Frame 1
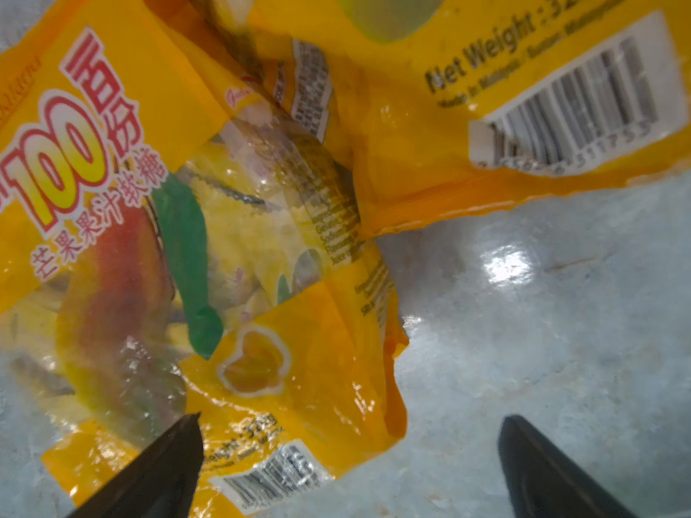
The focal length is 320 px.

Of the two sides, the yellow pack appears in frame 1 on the left.
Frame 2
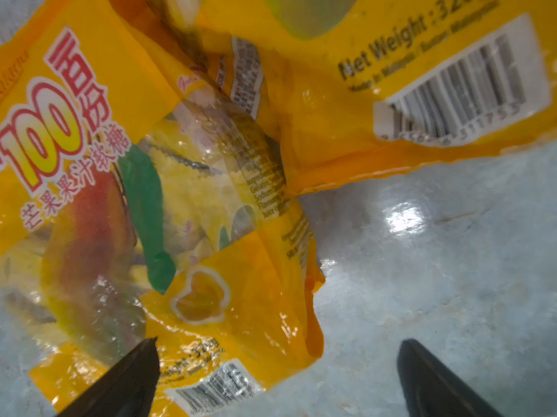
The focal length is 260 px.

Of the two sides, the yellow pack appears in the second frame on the left.
